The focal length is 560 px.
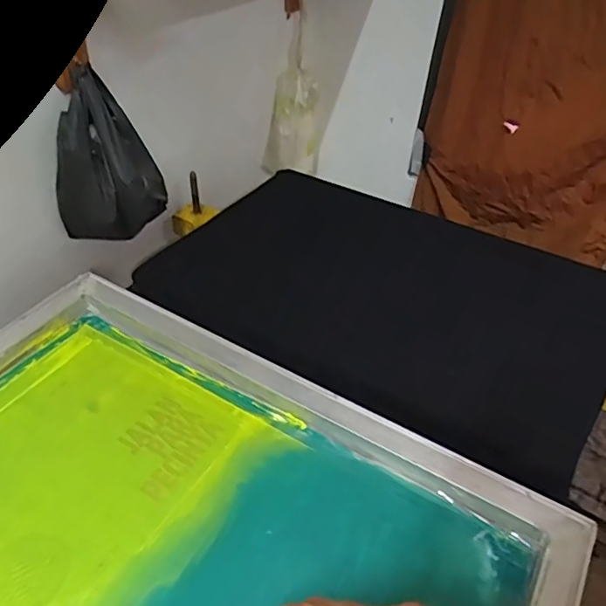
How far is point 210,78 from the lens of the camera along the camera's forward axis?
3.734 ft

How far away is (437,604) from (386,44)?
1003mm

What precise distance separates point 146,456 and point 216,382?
0.117 metres

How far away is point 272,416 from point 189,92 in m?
0.784

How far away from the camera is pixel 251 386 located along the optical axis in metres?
0.647

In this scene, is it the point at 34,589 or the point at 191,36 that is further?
the point at 191,36

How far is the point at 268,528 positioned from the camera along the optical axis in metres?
0.523

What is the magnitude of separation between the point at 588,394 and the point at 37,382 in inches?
27.39

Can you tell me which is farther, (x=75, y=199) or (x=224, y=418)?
(x=75, y=199)

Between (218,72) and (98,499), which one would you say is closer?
(98,499)

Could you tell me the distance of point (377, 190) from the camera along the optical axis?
4.316 ft

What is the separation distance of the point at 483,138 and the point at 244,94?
488 mm

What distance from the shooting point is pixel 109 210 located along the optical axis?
2.632ft

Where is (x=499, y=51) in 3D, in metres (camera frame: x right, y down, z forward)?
(0.337, -0.431, 0.957)

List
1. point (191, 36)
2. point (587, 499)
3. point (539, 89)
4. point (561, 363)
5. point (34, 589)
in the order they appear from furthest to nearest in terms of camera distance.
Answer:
point (587, 499) > point (191, 36) > point (539, 89) > point (561, 363) > point (34, 589)

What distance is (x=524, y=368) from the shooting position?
75.2 cm

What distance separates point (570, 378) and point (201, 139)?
0.852 meters

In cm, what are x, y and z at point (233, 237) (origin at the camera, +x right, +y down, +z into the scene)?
(-8.7, -8.2, 70.1)

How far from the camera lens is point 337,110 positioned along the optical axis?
49.85 inches

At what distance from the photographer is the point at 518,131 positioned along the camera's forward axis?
99.2cm

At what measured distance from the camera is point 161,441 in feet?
1.965

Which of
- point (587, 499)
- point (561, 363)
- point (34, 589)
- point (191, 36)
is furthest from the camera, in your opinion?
point (587, 499)

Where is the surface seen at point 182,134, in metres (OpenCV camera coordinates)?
(-0.255, -0.354, 1.179)
